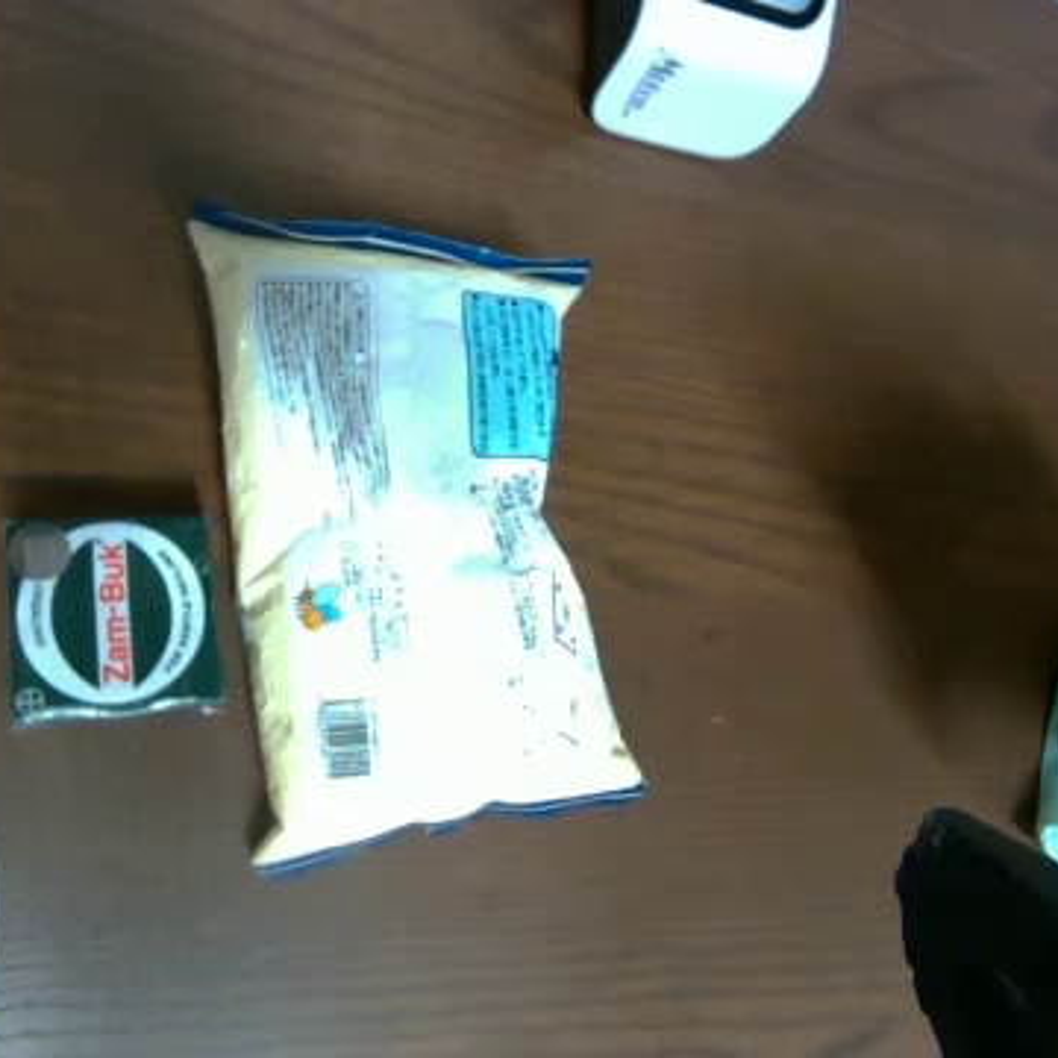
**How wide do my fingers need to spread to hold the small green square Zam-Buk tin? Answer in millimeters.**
59

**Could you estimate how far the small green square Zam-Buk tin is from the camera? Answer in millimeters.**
295

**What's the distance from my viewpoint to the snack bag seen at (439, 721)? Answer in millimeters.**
305

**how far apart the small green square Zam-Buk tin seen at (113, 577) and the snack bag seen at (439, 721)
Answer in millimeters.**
111

